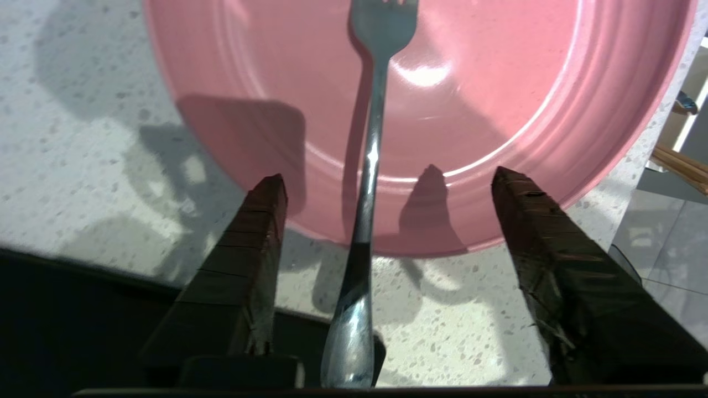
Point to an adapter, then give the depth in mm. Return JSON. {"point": null, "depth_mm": null}
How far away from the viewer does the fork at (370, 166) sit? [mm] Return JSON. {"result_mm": 144}
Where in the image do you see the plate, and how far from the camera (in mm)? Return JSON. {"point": [470, 82], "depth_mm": 147}
